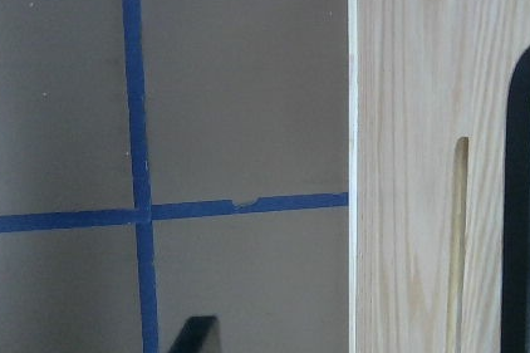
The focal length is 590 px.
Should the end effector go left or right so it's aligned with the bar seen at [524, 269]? Confirmed: right.
